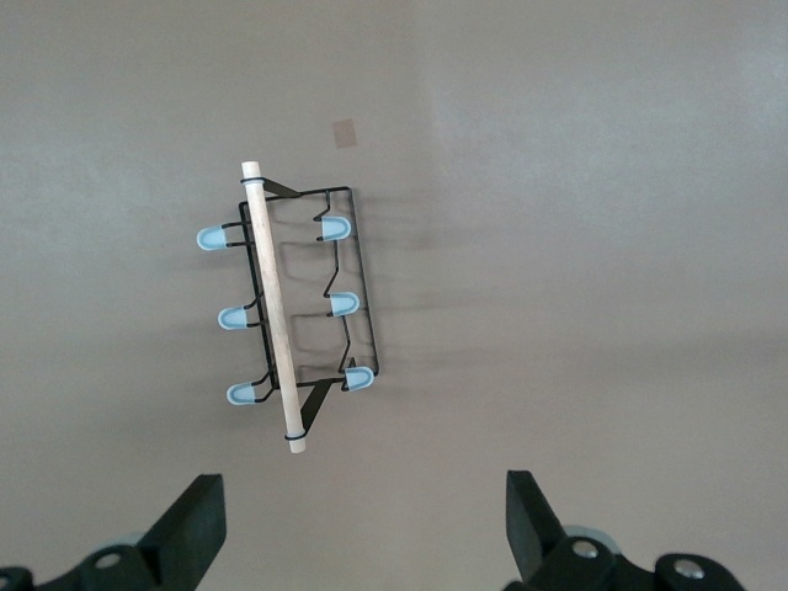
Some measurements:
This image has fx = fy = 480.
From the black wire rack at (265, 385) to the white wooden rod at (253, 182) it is 292 mm.
